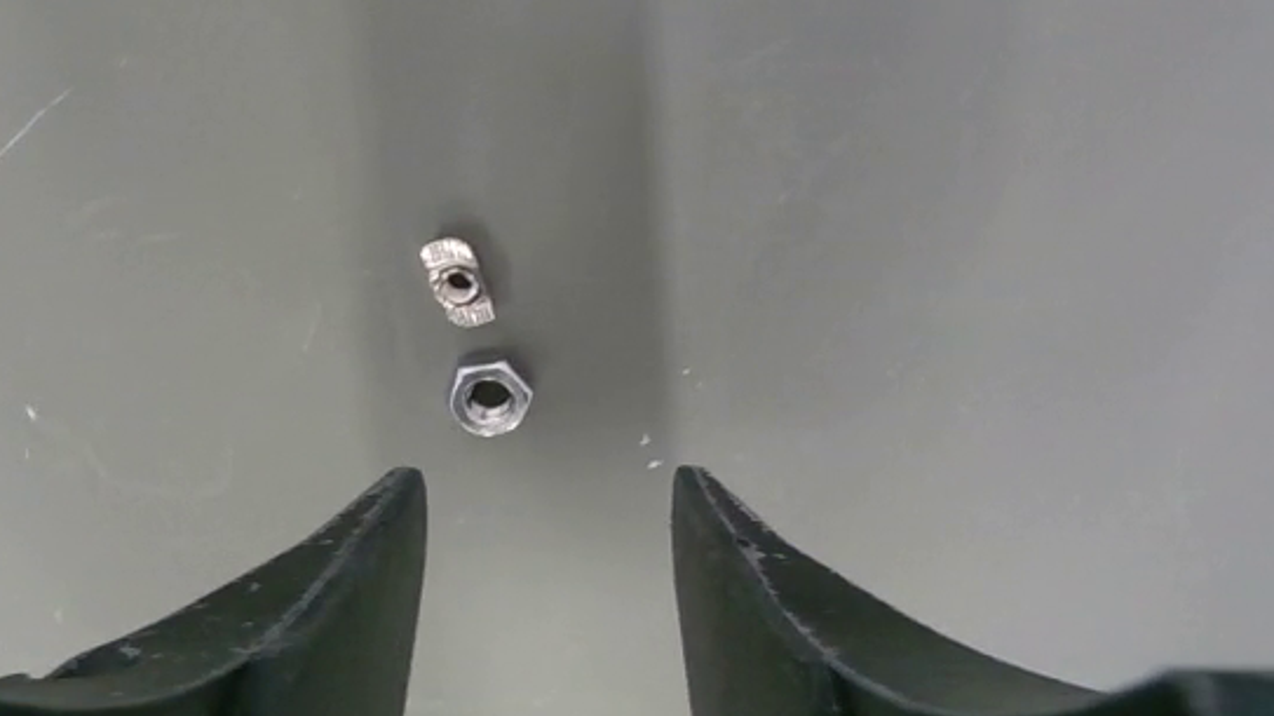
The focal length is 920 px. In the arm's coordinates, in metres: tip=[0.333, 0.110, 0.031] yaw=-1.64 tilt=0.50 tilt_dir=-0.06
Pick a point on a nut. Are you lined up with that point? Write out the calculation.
Nut: at (489, 390)
Spot straight below the gripper: (548, 440)
Error right in the image ≈ -0.011 m
Error up in the image ≈ 0.009 m
Image right, in the arm's axes = (cos(yaw), sin(yaw)) = (cos(-1.64), sin(-1.64)) = (-0.069, -0.998)
Image up, in the arm's axes = (-sin(yaw), cos(yaw)) = (0.998, -0.069)
Move = error right × image right + error up × image up = -0.011 × (-0.069, -0.998) + 0.009 × (0.998, -0.069) = (0.010, 0.010) m
Target = tip + move = (0.333, 0.110) + (0.010, 0.010) = (0.343, 0.120) m
Distance to move = √(0.010² + 0.010²) = 0.014 m
Lined up (within 0.02 m)? 0.014 < 0.02, so yes
